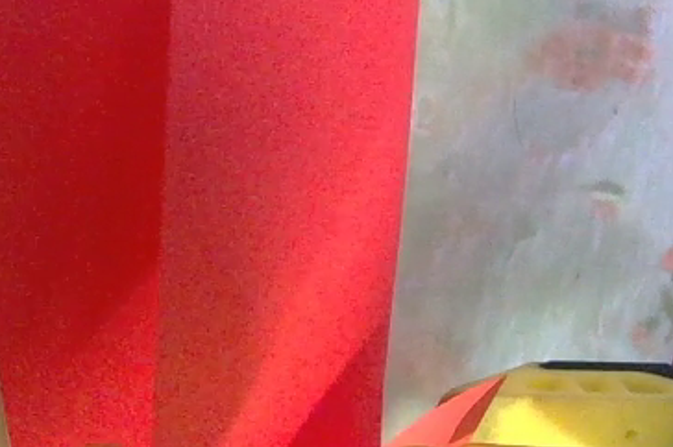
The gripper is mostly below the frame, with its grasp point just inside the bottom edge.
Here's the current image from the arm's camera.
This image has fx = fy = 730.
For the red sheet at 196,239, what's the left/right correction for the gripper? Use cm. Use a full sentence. The side offset from the fingertips to the red sheet at 196,239 works out to 1.0 cm to the left.
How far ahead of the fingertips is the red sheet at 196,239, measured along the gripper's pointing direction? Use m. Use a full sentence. The along-axis distance from the fingertips to the red sheet at 196,239 works out to 0.034 m.
